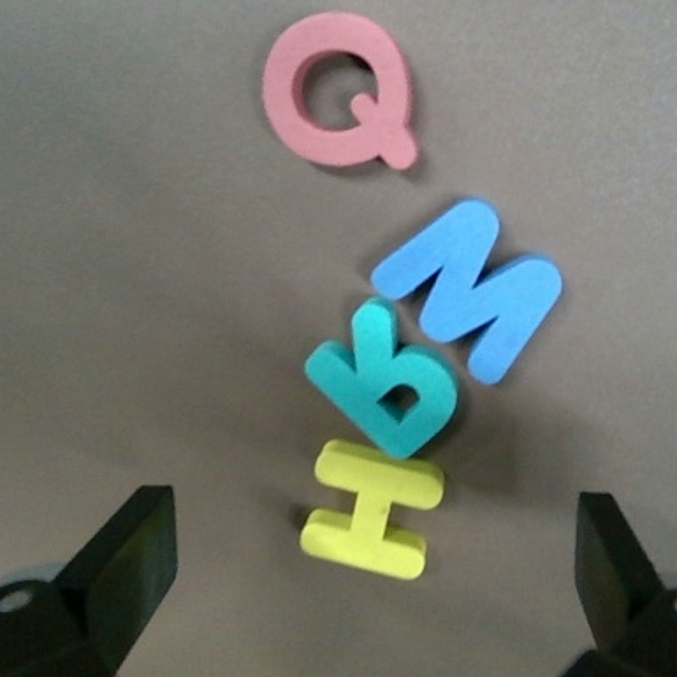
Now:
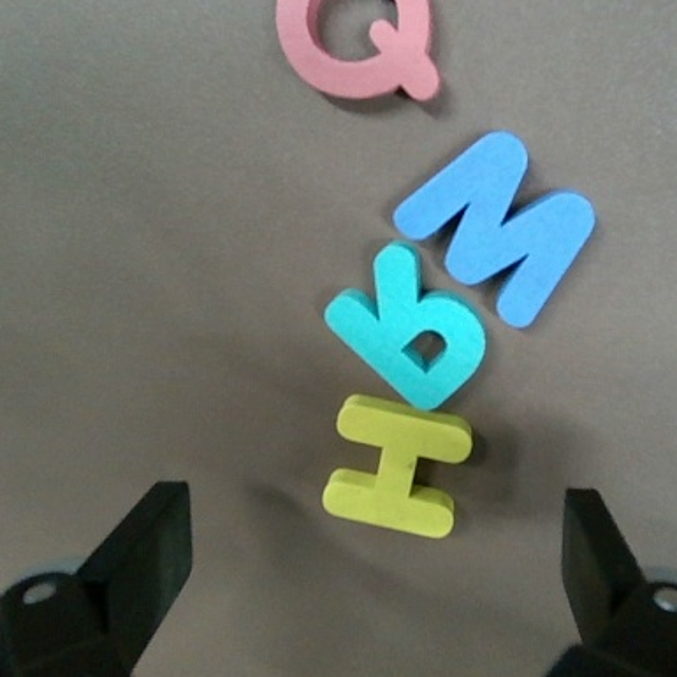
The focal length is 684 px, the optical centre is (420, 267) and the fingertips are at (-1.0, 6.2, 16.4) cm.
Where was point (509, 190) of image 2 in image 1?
[480, 256]
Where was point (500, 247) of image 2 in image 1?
[471, 308]
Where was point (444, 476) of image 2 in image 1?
[417, 519]
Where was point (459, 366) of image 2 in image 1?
[432, 418]
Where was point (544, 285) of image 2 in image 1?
[513, 346]
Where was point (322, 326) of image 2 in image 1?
[303, 375]
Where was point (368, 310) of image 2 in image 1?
[346, 363]
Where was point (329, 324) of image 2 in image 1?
[309, 376]
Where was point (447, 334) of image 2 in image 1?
[420, 388]
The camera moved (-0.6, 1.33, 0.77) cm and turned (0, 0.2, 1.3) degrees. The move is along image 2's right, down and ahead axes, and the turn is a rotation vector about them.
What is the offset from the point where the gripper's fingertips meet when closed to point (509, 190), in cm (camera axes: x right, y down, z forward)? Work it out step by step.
Match in image 1: (480, 256)
Lens distortion: small
Without the rotation = (480, 256) rotated by (0, -0.2, -1.3) degrees = (477, 255)
Disparity in y = 255 - 190 = 65 px
Pixels from centre = 255 - 267 = -12 px
Depth = (focal length * move down - pixels from centre * move ahead) / disparity = (684 * 1.33 - (-12) * 0.77) / 65 = (909.72 - (-9.24)) / 65 = 918.96 / 65 = 14.1 cm
Right of the camera = (x - centre x) * depth / focal length = (509 - 420) * 14.1 / 684 = 1.8 cm
Down from the camera = (y - centre y) * depth / focal length = (190 - 267) * 14.1 / 684 = -1.6 cm
From the fingertips = (right, down, depth) - fingertips = (1.8, -1.6, 14.1) - (-1.0, 6.2, 16.4) = (2.8, -7.8, -2.3) cm
If I closed now, would that point be between the fingertips? no
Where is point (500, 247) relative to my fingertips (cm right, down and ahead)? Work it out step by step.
Match in image 1: (471, 308)
Lens distortion: small
Without the rotation = (471, 308) rotated by (0, -0.2, -1.3) degrees = (470, 307)
Disparity in y = 307 - 247 = 60 px
Pixels from centre = 307 - 267 = 40 px
Depth = (focal length * move down - pixels from centre * move ahead) / disparity = (684 * 1.33 - 40 * 0.77) / 60 = (909.72 - 30.8) / 60 = 878.92 / 60 = 14.6 cm
Right of the camera = (x - centre x) * depth / focal length = (500 - 420) * 14.6 / 684 = 1.7 cm
Down from the camera = (y - centre y) * depth / focal length = (247 - 267) * 14.6 / 684 = -0.4 cm
From the fingertips = (right, down, depth) - fingertips = (1.7, -0.4, 14.6) - (-1.0, 6.2, 16.4) = (2.7, -6.6, -1.8) cm
If I closed now, would that point be between the fingertips? no
